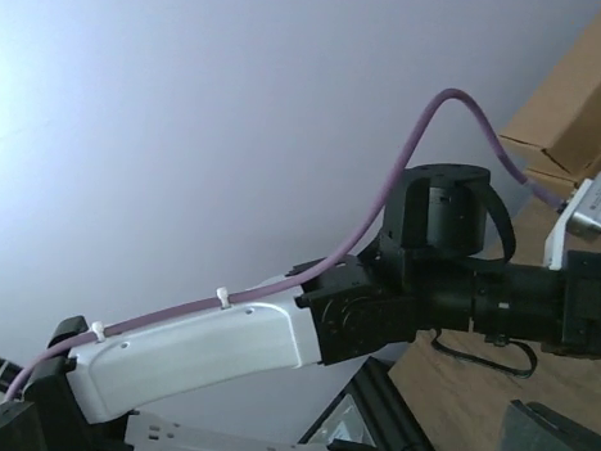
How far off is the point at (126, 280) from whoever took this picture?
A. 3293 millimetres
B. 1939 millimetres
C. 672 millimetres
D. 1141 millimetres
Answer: C
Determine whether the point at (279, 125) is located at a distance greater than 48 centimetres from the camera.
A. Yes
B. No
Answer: A
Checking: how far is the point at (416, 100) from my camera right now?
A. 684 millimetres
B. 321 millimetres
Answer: A
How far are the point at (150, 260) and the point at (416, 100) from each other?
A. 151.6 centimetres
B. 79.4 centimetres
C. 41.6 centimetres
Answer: C
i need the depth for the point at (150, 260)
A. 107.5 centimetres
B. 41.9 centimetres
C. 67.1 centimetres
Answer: C
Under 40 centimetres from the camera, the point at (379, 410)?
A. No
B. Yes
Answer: A
